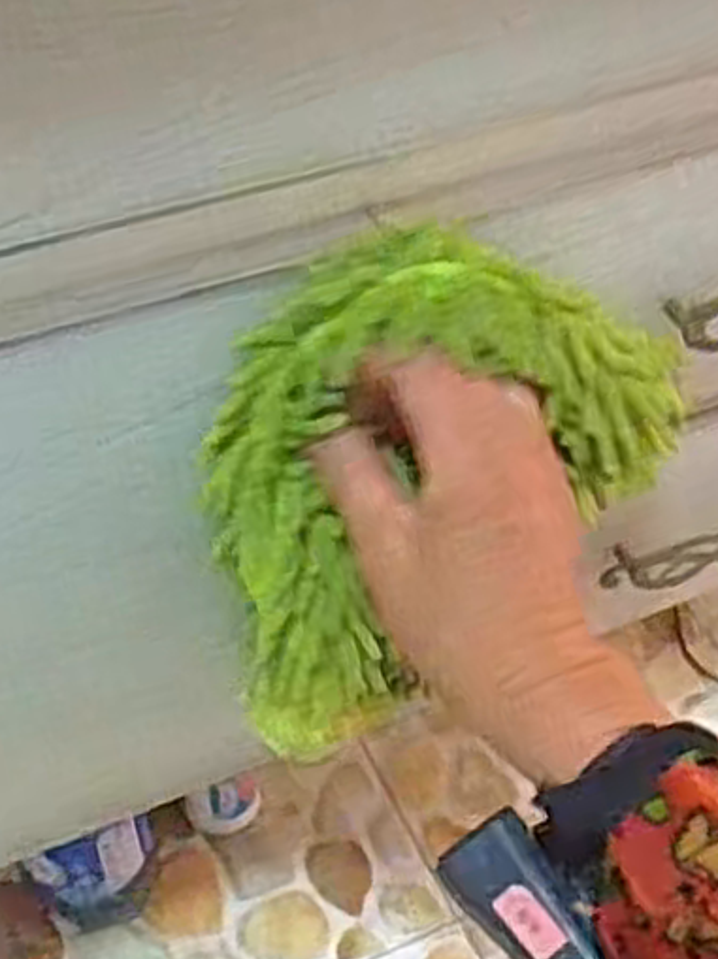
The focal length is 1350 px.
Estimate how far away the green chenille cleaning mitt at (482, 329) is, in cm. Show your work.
Edge pixels: (249, 714), (675, 344)
True span ≈ 20.7 cm
Span in the image = √((675 - 249)² + (714 - 344)²) = 564 px
Distance from the camera = focal length · true span / span in the image = 1350 · 20.7 / 564 = 49.5 cm
